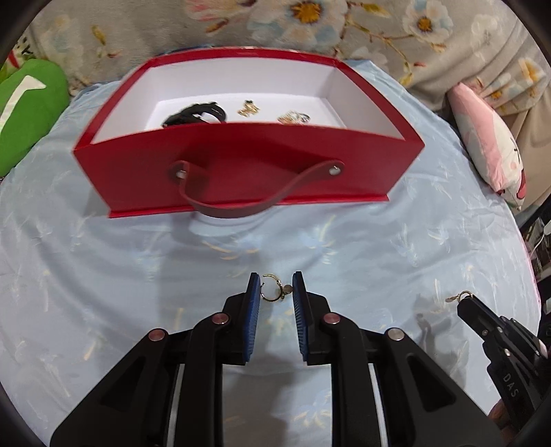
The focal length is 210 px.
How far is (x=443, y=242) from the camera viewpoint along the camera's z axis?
221 millimetres

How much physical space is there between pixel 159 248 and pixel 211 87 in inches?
11.29

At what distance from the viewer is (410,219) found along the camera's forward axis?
0.756ft

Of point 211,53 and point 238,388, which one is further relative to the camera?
point 211,53

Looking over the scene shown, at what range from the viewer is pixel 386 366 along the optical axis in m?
0.055

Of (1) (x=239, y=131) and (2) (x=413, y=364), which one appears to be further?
(1) (x=239, y=131)

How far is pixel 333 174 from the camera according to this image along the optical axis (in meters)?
0.187

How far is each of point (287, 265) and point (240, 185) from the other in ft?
0.265

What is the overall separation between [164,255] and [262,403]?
0.148 metres

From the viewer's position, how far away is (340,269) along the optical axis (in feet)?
0.604

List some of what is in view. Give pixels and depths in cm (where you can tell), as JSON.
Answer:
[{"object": "red box", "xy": [241, 165], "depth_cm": 16.2}, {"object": "cloth", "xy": [379, 248], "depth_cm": 20.2}, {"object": "hoop earring", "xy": [274, 291]}]

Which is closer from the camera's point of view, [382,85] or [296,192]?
[296,192]

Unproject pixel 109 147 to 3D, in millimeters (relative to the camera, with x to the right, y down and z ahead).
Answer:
(-122, -56, 113)

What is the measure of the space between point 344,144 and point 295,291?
0.120 m

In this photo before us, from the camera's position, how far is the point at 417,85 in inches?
15.88

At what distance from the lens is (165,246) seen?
0.172 m

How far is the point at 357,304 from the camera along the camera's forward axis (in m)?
0.168

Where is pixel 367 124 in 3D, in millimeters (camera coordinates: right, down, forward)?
(130, -139, 255)
